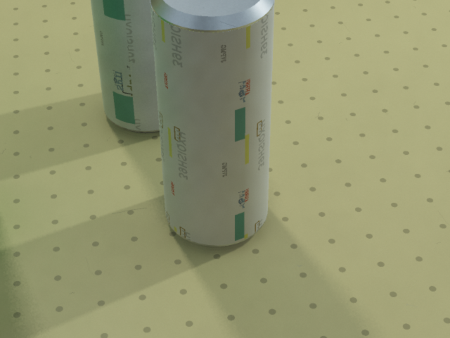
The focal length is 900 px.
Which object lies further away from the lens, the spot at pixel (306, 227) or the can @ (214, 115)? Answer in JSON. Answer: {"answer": "spot at pixel (306, 227)"}
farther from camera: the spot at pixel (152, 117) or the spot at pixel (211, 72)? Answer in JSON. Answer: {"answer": "spot at pixel (152, 117)"}
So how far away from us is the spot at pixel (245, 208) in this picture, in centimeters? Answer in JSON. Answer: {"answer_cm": 43.6}
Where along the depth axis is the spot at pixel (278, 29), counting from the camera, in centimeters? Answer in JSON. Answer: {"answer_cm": 60.2}
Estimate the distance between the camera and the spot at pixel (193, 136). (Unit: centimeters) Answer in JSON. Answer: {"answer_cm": 40.3}
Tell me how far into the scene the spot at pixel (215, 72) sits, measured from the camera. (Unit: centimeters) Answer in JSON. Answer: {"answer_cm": 37.8}
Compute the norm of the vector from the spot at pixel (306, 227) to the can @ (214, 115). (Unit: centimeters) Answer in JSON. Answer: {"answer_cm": 9.9}
